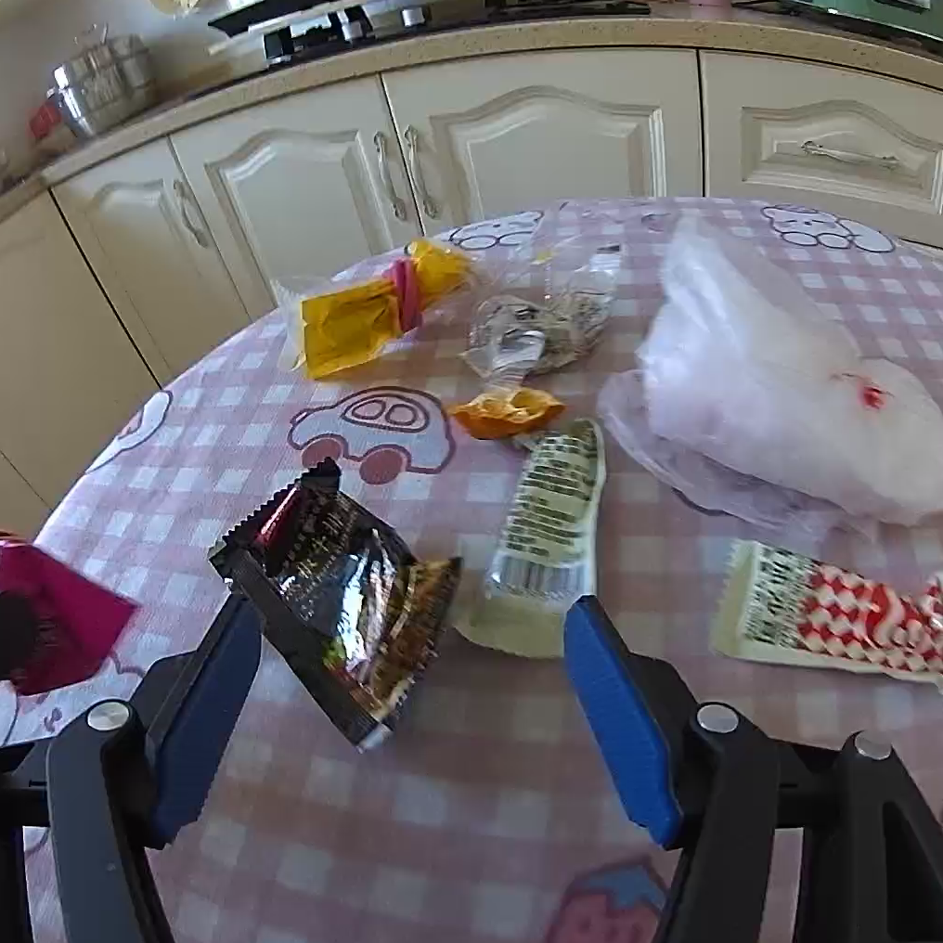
1. Which is closer to where the photo was taken from, the red-and-white wrapper seen at [839, 608] or the orange scrap?
Going with the red-and-white wrapper.
2. checking depth order, the black snack wrapper seen at [347, 589] or the pink checked tablecloth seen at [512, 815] nearer the camera?
The pink checked tablecloth, it seems.
3. will need to grip the black snack wrapper seen at [347, 589], how wide is it
Measure in m.
I'd say 0.043m.
4. From where the camera stands, is the pale green wrapper seen at [547, 520] or the yellow bag seen at [375, 306] closer?
the pale green wrapper
5. Distance, the pale green wrapper seen at [547, 520] to the pink checked tablecloth? Measure in m.
Somewhere around 0.079m.
